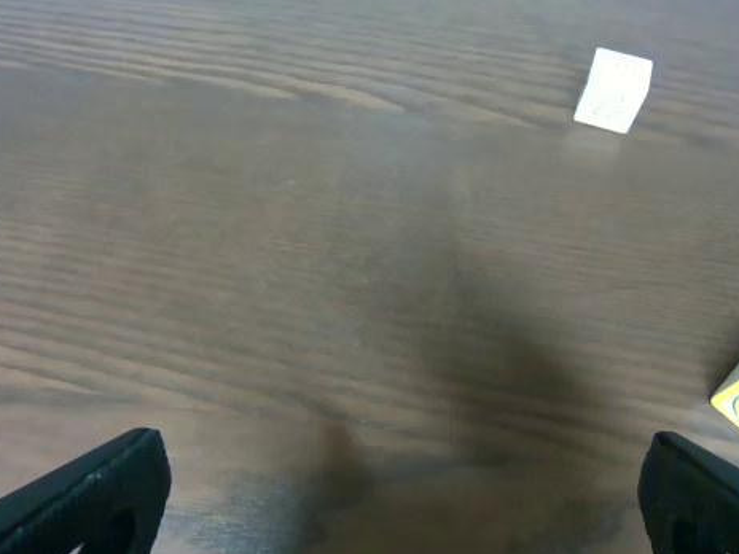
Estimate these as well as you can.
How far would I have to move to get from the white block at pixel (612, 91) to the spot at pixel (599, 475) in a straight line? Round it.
Around 19 cm, point to point.
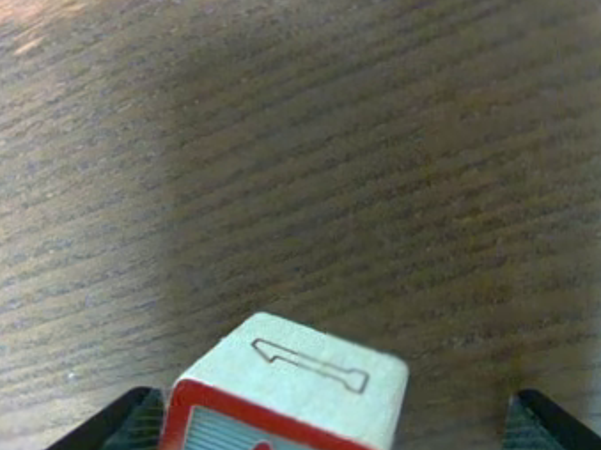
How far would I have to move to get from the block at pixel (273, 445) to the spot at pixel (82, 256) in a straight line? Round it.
Around 6 cm, point to point.
